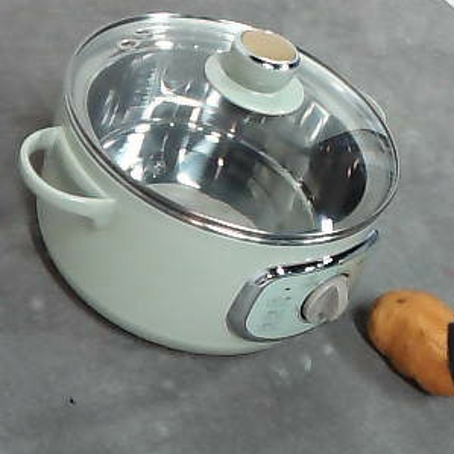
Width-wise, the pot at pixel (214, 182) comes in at nine inches.
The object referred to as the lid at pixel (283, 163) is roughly nine inches long.
